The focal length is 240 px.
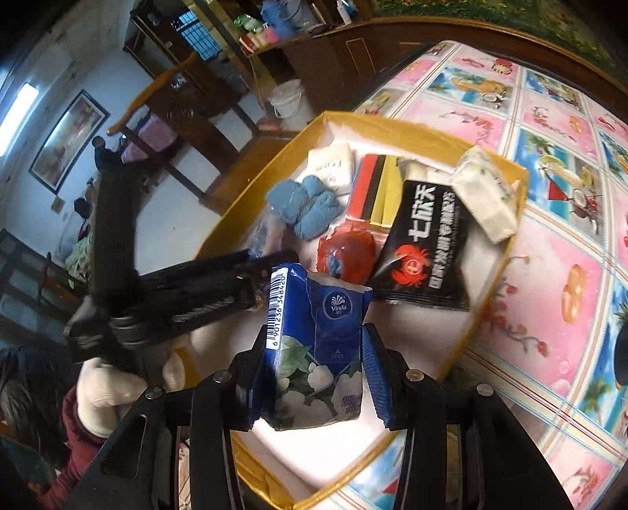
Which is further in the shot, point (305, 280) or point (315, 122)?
point (315, 122)

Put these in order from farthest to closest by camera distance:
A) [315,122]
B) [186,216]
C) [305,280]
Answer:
1. [186,216]
2. [315,122]
3. [305,280]

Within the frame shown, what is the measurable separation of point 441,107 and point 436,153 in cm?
13.2

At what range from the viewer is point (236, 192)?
2.590 ft

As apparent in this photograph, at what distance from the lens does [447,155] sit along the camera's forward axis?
170 millimetres

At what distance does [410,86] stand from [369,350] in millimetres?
360

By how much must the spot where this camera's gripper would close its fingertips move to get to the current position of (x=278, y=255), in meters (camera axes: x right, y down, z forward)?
(-0.031, -0.046, 0.047)

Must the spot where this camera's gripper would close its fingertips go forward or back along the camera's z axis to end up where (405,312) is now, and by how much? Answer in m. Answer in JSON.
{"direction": "forward", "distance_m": 0.028}

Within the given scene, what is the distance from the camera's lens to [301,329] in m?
0.094

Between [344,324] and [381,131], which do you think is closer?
[344,324]

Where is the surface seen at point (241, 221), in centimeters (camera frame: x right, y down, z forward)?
(-7.8, -4.9, 23.5)

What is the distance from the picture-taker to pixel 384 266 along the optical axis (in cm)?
14.6

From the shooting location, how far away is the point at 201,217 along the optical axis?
180.0 centimetres

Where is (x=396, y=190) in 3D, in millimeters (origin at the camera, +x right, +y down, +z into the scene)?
(61, -62, 178)

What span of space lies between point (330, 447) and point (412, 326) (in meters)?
0.103

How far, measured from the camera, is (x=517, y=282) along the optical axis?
0.436 feet

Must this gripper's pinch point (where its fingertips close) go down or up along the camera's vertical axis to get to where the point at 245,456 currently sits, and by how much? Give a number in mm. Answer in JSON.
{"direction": "down", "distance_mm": 119}

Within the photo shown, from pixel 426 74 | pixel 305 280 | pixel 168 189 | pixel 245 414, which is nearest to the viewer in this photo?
pixel 245 414

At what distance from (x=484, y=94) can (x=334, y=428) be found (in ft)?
1.415

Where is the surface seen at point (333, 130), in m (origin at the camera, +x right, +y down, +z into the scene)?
(0.017, -0.152, 0.235)

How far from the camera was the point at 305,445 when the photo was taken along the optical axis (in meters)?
0.141

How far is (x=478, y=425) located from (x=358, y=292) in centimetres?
7.7

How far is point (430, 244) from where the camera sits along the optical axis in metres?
0.134

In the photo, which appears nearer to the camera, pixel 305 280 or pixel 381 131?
pixel 305 280

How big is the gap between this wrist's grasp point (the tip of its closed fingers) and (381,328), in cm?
5.2

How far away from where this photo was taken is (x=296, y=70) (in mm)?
1139

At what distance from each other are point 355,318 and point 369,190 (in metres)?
0.120
